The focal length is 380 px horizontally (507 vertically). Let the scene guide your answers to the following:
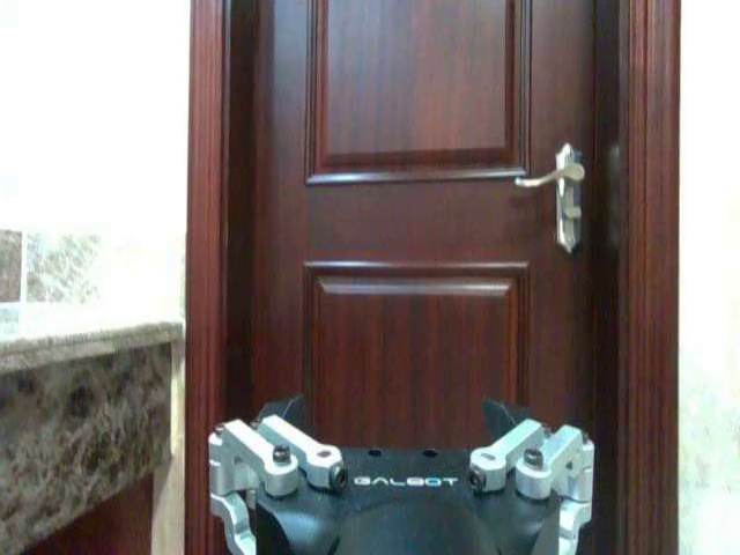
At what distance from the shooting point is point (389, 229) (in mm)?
779

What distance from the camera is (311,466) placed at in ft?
0.440

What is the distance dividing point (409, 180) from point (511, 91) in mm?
238

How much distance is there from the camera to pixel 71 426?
53.0 centimetres

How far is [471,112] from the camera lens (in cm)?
75.5

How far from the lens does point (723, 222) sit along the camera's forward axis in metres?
0.586

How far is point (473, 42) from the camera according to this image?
0.756 meters

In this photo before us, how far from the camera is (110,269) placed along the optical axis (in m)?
0.750

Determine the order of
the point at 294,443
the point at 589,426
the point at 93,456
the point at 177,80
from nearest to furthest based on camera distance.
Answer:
the point at 294,443, the point at 93,456, the point at 589,426, the point at 177,80

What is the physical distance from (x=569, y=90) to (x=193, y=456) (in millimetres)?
889

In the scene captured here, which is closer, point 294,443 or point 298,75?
point 294,443

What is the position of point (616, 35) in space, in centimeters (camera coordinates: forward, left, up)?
(64.0, -41.6, 32.1)

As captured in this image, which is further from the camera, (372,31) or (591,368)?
(372,31)

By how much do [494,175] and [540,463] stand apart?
2.204 feet

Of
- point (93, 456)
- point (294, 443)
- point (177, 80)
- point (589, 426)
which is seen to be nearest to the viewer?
point (294, 443)

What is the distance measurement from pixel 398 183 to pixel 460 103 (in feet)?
0.569

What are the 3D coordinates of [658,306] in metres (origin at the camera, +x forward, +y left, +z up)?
(0.578, -0.440, -0.027)

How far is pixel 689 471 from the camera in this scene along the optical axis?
58.5cm

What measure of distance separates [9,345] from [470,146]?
0.736 meters

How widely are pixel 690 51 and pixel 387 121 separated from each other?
514 millimetres

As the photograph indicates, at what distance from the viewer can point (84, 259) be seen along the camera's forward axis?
2.497 ft

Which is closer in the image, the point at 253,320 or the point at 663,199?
the point at 663,199

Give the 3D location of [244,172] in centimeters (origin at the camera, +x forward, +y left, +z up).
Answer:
(78.4, 27.2, 17.4)
